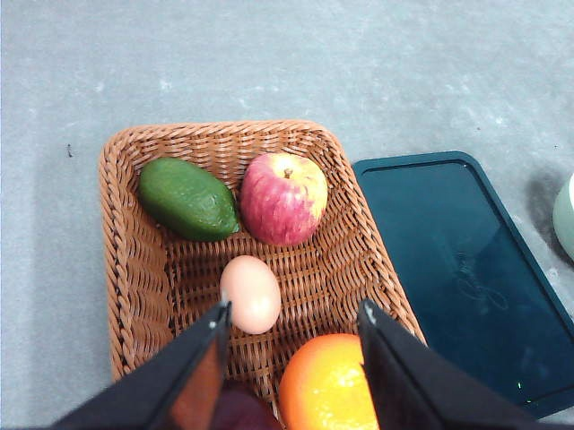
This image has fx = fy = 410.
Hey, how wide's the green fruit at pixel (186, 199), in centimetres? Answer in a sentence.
The physical width of the green fruit at pixel (186, 199) comes out to 5.2 centimetres.
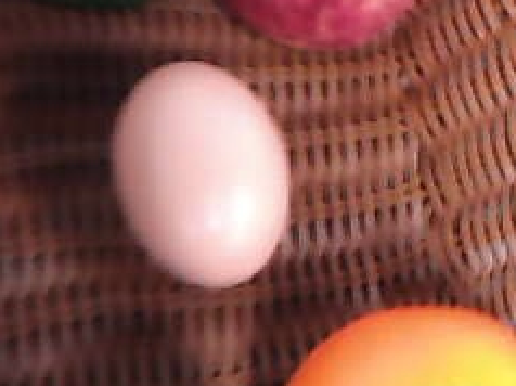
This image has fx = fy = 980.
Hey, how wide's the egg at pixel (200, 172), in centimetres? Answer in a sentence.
The physical width of the egg at pixel (200, 172) comes out to 4.3 centimetres.
